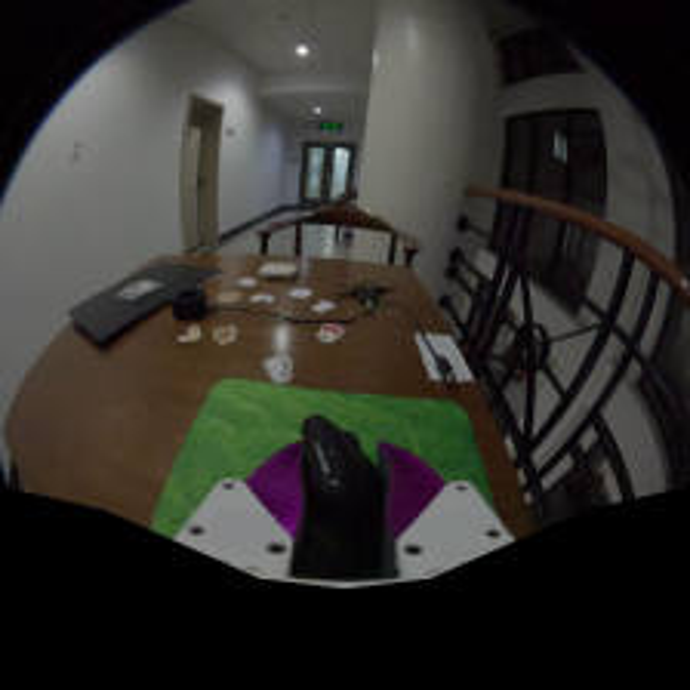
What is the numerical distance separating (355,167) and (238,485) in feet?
22.300

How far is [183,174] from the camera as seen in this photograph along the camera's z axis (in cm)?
222.1

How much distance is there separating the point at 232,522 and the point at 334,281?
0.476m

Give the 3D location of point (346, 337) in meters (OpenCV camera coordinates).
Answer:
(0.001, -0.009, 0.351)

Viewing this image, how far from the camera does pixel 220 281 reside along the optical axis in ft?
1.536

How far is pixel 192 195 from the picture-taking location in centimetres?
258.9

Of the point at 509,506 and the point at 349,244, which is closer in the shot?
the point at 509,506

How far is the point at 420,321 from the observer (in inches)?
16.19

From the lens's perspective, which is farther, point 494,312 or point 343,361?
point 494,312

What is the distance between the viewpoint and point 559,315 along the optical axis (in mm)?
2772

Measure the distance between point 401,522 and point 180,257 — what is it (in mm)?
755

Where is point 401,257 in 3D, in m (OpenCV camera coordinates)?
(0.325, -0.500, 1.475)

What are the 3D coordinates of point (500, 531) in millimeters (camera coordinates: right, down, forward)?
(55, 67, 65)

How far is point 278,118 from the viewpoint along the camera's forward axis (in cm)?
390.1

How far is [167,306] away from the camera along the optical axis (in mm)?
378

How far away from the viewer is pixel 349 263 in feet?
2.039

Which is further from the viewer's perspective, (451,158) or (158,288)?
(451,158)

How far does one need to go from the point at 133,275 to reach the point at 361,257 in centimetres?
147.6

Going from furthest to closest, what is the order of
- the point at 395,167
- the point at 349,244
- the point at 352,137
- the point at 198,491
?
the point at 352,137, the point at 349,244, the point at 395,167, the point at 198,491

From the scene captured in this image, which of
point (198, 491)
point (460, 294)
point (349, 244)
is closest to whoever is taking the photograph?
point (198, 491)

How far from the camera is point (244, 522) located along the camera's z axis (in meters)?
0.076

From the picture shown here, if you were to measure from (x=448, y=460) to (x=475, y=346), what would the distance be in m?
1.045

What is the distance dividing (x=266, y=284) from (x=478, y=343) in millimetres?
996
